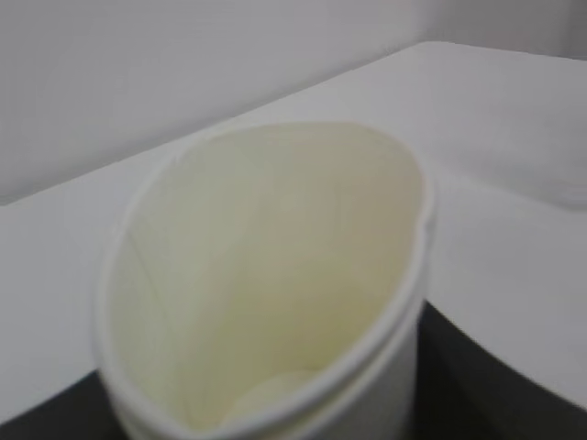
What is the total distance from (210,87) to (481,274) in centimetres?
33.2

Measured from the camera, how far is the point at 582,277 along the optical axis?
24.8 centimetres

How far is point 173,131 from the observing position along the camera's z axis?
1.515 ft

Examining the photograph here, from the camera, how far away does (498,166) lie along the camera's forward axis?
363 mm

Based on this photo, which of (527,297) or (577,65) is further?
(577,65)

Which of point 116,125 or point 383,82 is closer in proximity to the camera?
point 116,125

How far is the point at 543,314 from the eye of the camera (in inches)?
8.91

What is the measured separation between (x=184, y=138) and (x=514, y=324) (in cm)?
33.0

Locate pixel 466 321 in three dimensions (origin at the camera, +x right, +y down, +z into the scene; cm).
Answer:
(8.5, 5.7, 22.4)

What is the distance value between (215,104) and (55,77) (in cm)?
16.4

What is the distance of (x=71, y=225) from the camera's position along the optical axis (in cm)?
32.0

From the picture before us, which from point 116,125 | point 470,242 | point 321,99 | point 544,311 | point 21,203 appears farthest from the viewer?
point 321,99

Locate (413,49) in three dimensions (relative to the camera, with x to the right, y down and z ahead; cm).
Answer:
(17.8, -23.2, 67.5)

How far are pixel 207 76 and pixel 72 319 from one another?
0.967 feet

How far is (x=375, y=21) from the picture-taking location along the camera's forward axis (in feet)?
1.973

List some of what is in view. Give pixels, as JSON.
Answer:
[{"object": "paper cup", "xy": [274, 293]}]

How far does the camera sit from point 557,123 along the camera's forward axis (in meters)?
0.430

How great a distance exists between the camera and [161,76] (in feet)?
1.397
